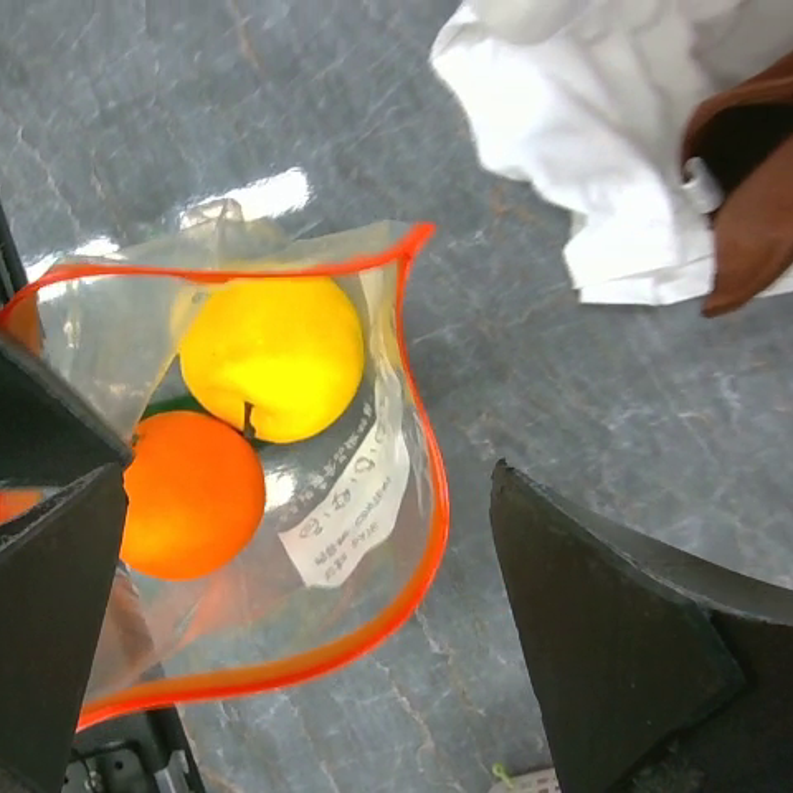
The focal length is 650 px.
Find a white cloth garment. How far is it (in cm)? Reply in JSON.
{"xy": [579, 91], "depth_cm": 36.0}
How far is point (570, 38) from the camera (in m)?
0.354
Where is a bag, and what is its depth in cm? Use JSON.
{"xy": [752, 136], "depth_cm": 31.0}
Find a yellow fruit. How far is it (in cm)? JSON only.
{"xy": [275, 346], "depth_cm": 26.1}
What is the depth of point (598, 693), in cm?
9.4
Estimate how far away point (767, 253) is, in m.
0.275
